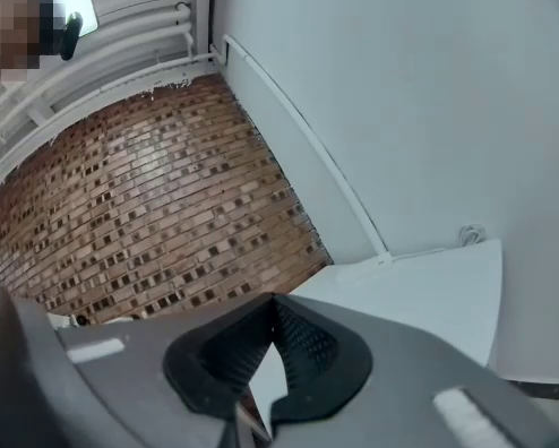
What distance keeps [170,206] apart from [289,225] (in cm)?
65.4

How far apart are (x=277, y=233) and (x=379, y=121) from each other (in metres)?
0.700

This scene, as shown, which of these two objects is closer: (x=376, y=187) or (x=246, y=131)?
(x=376, y=187)

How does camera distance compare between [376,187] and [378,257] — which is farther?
[378,257]

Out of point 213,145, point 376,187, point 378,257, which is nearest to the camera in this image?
point 376,187

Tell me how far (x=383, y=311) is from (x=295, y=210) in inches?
28.01

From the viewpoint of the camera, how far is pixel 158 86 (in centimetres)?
91.7

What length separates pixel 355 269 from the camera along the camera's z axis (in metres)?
0.606

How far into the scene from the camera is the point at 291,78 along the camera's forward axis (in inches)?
23.01

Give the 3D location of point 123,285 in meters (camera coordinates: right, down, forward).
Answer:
(-0.767, 0.324, 0.658)

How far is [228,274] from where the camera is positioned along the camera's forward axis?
821mm

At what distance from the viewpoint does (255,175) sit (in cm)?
97.3

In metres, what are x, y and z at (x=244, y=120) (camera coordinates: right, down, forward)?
(-0.237, -0.709, 1.040)

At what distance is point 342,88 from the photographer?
0.440 meters

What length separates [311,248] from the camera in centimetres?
97.1

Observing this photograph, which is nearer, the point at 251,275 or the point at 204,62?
the point at 251,275

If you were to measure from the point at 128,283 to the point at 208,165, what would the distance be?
2.502ft

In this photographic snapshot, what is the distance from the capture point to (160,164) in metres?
0.825

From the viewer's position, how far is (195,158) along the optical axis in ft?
2.923

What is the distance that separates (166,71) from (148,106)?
0.475m

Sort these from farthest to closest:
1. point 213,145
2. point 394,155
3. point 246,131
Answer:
1. point 246,131
2. point 213,145
3. point 394,155

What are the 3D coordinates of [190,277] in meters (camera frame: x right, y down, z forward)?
(-0.430, 0.268, 0.768)

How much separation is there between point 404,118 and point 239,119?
1020 millimetres
